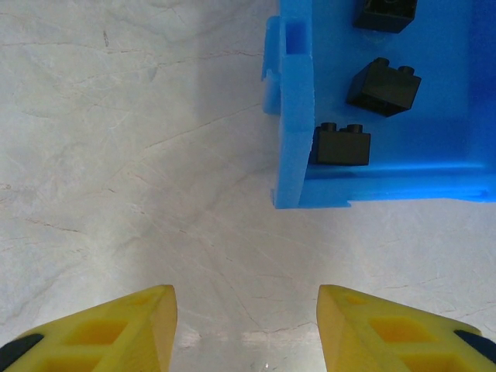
sideways and up-down fingertip shift to the black lego cube @ (383,89)	right: 82 millimeters, up: 46 millimeters
tool-frame planar TCP move to the blue bin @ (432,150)	right: 131 millimeters, up: 3 millimeters
the blue bin depth value	210 millimeters
gripper advance to level with the black lego cube @ (383,89)	117 millimeters
